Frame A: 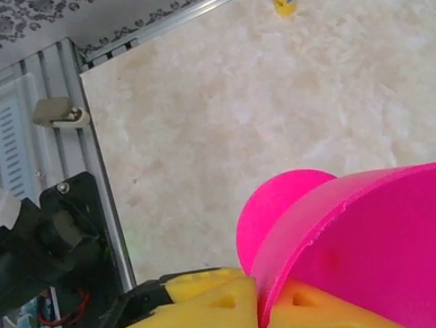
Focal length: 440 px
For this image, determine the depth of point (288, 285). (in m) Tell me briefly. The z-distance from the camera to point (288, 285) is 0.086 metres.
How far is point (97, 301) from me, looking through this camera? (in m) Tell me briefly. Point (97, 301) is at a depth of 0.478 metres.
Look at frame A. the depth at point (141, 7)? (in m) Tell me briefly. Along the camera's viewing axis, point (141, 7) is 0.637 metres out.
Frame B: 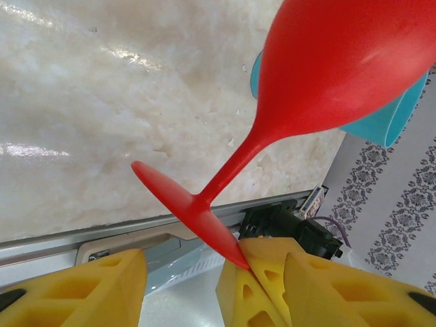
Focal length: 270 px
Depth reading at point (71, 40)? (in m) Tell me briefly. The camera sees point (71, 40) at a depth of 0.186 metres.
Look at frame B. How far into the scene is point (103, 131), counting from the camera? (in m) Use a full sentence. The distance from the camera to point (103, 131) comes out to 0.231 metres.
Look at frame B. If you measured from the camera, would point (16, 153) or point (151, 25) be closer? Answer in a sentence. For point (16, 153) versus point (151, 25), closer to the camera is point (16, 153).
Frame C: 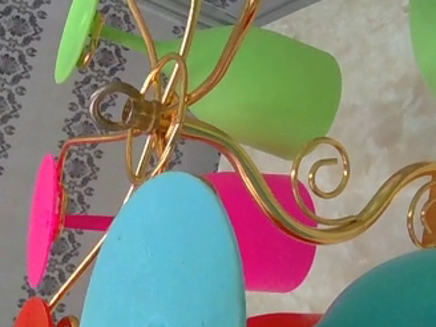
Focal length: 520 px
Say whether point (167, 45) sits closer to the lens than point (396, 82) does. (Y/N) Y
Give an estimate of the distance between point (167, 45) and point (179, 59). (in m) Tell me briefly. The 3D distance between point (167, 45) and point (179, 59) comes to 0.116 metres.
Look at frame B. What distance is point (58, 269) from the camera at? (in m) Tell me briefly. Point (58, 269) appears at a camera distance of 0.256 metres.
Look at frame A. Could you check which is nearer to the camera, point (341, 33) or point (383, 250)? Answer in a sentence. Of point (341, 33) and point (383, 250), the shallower in depth is point (383, 250).
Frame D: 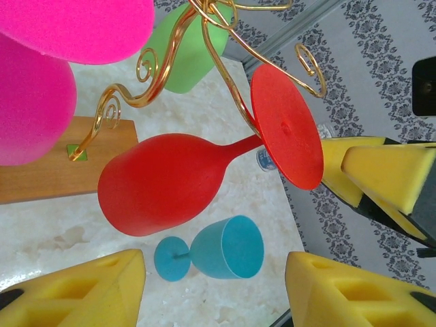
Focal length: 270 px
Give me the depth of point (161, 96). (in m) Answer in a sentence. From where the picture was taken, point (161, 96) is about 0.574 metres away.
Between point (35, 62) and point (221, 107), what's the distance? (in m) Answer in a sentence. The segment joining point (35, 62) and point (221, 107) has a length of 0.591 metres.
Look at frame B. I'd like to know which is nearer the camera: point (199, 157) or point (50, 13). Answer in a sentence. In the comparison between point (199, 157) and point (50, 13), the closer to the camera is point (50, 13).
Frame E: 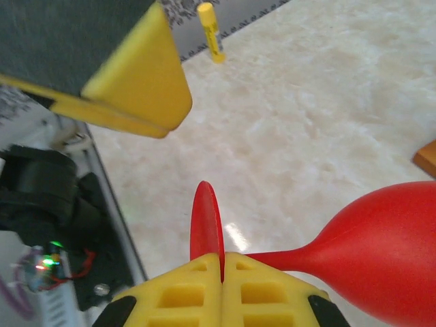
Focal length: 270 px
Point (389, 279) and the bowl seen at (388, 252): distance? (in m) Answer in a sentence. Going straight from point (389, 279) to the bowl seen at (388, 252) covers 0.012 metres.
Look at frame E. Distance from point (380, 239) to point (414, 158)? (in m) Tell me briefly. Straight-line distance, point (414, 158) to point (380, 239): 0.257 metres.
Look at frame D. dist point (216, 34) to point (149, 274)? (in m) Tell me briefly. As the crow flies, point (216, 34) to point (149, 274) is 0.359 metres.
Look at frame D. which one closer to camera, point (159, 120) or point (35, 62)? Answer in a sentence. When point (159, 120) and point (35, 62) are compared by distance to the camera, the closer is point (35, 62).
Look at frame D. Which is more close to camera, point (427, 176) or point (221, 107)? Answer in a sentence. Of point (427, 176) and point (221, 107), the camera is closer to point (427, 176).
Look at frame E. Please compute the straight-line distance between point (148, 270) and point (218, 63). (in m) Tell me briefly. The distance of point (148, 270) from point (218, 63) is about 0.389 metres.
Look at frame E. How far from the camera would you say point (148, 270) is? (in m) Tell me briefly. The camera is separated from point (148, 270) by 0.325 metres.
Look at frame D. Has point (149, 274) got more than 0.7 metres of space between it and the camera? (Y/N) N
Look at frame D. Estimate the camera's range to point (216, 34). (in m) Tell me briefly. The z-distance from the camera to point (216, 34) is 0.281 metres.
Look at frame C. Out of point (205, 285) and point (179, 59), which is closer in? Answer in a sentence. Checking point (205, 285) against point (179, 59), the one with less depth is point (205, 285).
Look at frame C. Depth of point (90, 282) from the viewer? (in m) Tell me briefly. Looking through the camera, point (90, 282) is about 0.147 metres away.
